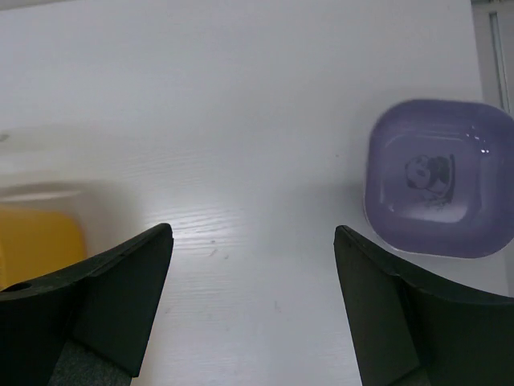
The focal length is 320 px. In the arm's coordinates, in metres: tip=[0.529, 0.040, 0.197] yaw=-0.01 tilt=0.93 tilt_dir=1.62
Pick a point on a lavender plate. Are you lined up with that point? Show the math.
Lavender plate: pixel (439, 192)
Going straight down, the gripper lands at: (274, 219)
Error right in the picture ≈ 0.166 m
Error up in the picture ≈ 0.027 m
Picture right, in the arm's axes = (cos(yaw), sin(yaw)) = (cos(-0.01), sin(-0.01)) = (1.000, -0.010)
Picture up, in the arm's axes = (-sin(yaw), cos(yaw)) = (0.010, 1.000)
Move = error right * picture right + error up * picture up = 0.166 * (1.000, -0.010) + 0.027 * (0.010, 1.000) = (0.166, 0.025) m
Goal = tip + move = (0.529, 0.040) + (0.166, 0.025) = (0.695, 0.065) m
Distance to move = sqrt(0.166^2 + 0.025^2) = 0.168 m
Lined up (within 0.02 m)? 0.168 >= 0.02, so no
